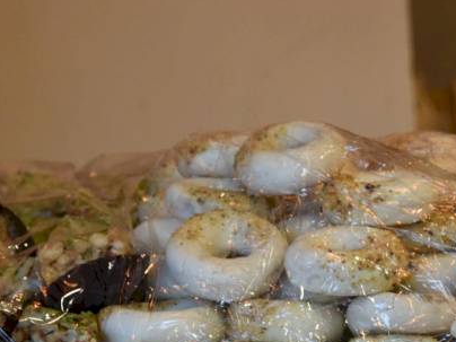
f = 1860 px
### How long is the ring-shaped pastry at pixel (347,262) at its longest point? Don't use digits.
Fifty-one millimetres.

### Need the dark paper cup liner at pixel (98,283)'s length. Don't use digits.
Forty-eight millimetres.

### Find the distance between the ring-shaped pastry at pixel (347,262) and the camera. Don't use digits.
Seven hundred seventy millimetres.

